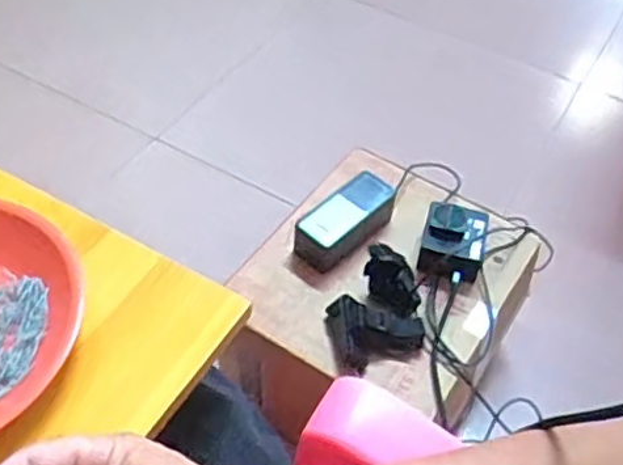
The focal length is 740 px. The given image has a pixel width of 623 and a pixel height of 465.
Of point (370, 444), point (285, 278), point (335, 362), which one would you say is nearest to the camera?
point (370, 444)

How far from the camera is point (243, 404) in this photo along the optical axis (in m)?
0.548

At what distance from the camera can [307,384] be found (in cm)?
80.0

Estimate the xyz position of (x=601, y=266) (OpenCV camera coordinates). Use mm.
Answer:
(477, 56, 1197)

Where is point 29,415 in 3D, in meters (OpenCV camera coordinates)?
(-0.166, 0.109, 0.447)

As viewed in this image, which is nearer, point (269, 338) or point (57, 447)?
point (57, 447)

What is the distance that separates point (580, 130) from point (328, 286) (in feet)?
3.611

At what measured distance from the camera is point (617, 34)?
1.728 metres

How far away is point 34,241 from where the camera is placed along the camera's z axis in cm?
50.8

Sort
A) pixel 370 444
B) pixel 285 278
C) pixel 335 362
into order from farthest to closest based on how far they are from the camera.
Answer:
pixel 285 278 → pixel 335 362 → pixel 370 444

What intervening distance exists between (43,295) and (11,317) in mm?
24

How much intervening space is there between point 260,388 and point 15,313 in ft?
1.377

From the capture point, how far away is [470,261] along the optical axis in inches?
33.29

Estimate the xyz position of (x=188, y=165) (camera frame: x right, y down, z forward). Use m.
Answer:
(-0.218, -0.119, 1.320)

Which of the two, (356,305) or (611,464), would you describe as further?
(356,305)

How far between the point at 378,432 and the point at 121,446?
157 millimetres

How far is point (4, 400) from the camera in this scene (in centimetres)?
44.9

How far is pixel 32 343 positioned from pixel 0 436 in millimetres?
59

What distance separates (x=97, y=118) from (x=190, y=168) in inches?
7.79

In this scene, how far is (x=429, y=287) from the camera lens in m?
0.819

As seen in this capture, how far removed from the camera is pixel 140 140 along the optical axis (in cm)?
133.9

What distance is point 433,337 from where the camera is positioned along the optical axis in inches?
31.28

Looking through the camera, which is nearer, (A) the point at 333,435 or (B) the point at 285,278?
(A) the point at 333,435
